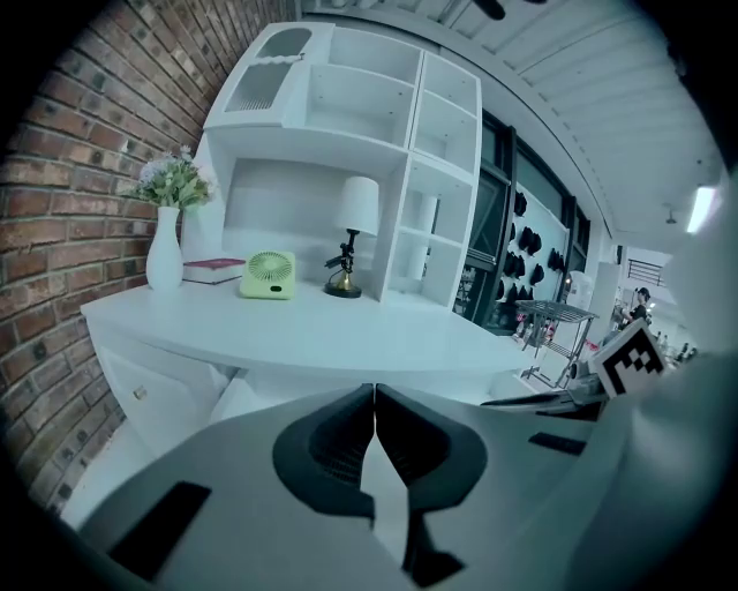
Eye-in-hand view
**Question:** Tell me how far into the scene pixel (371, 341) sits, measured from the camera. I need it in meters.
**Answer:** 0.305 meters.

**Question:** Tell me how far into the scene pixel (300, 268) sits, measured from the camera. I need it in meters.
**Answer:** 0.711 meters.

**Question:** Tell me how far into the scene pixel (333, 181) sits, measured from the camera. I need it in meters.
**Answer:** 0.709 meters.

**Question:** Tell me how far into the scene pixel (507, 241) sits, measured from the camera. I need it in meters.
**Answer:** 1.297 meters.

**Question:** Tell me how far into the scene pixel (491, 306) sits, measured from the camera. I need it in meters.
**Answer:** 1.425 meters.

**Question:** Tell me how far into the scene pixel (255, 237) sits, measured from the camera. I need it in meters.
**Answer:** 0.705 meters.

